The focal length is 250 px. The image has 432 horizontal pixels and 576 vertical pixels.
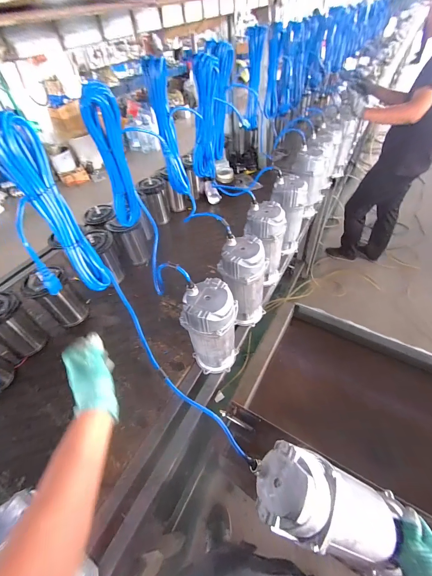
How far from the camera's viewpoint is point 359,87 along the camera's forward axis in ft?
5.860

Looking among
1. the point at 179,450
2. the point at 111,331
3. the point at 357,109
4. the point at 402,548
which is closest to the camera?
the point at 402,548

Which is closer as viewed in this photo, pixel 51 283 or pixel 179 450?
pixel 51 283

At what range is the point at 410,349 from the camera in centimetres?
81.2

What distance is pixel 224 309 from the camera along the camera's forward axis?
593 millimetres

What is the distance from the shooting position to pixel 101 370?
0.445 metres

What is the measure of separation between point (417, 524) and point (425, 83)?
184.9 centimetres

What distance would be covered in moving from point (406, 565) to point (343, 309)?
6.163 ft

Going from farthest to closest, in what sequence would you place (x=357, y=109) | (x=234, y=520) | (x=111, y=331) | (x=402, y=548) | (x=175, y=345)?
(x=357, y=109) → (x=234, y=520) → (x=111, y=331) → (x=175, y=345) → (x=402, y=548)

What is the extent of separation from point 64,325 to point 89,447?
0.688m

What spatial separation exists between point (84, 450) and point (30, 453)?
0.486m

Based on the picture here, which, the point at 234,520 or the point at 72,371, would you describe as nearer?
the point at 72,371

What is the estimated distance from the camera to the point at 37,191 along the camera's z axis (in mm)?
475

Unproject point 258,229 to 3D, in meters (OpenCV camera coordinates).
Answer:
(0.137, -0.188, 0.820)

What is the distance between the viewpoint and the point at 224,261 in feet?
2.313

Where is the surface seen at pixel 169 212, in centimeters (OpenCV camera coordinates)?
(-26.0, -42.5, 143.6)

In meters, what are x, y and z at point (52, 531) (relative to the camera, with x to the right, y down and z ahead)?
(-0.204, 0.305, 0.319)

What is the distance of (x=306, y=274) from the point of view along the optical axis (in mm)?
2103

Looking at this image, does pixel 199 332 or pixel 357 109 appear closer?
pixel 199 332

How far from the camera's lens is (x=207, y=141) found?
961 millimetres

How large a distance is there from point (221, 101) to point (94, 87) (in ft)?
1.802

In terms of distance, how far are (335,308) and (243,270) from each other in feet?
5.819

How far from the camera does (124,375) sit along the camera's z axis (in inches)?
31.24
